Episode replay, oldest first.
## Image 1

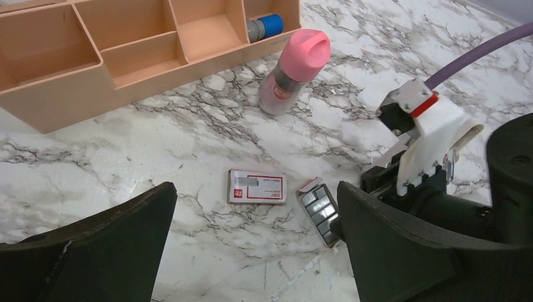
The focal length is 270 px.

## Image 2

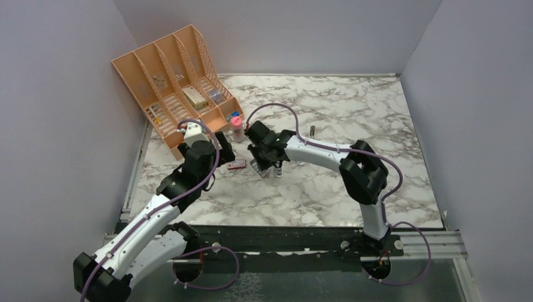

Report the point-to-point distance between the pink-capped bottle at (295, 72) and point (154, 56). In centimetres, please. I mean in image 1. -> 16.1cm
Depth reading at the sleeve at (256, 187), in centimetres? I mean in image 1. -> 31.7cm
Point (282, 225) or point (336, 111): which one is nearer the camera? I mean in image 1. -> point (282, 225)
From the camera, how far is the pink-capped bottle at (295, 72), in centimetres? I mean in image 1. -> 26.4cm
